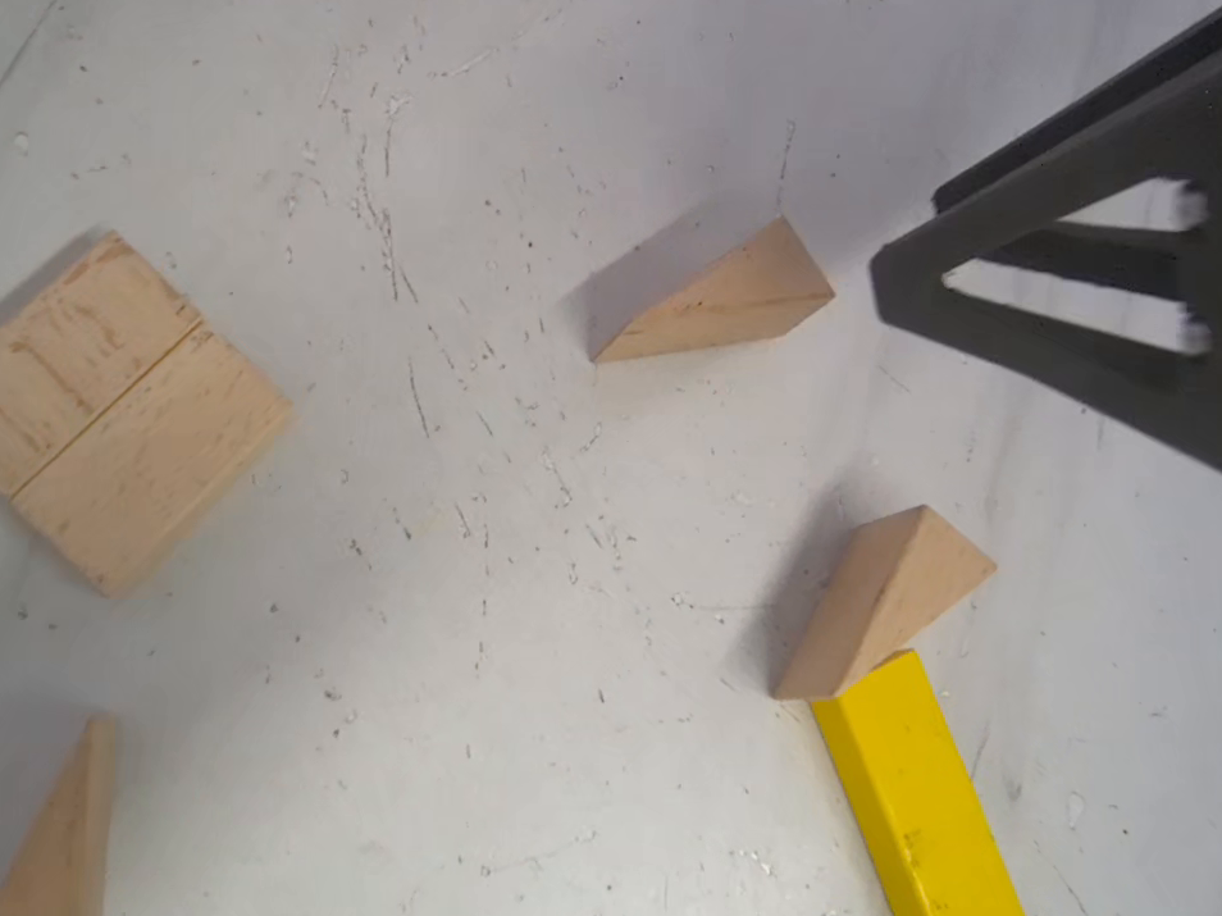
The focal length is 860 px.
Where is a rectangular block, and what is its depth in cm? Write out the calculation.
Position in the image: (899, 765)
Endpoints: (874, 863), (985, 817)
Apparent span = sqrt((985 - 874)^2 + (863 - 817)^2) = 120 px
Real span ≈ 3.2 cm
Distance from the camera = focal length * real span / apparent span = 860 * 3.2 / 120 = 22.9 cm
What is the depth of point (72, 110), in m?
0.22
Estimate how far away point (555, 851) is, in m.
0.22
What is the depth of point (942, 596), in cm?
23.0
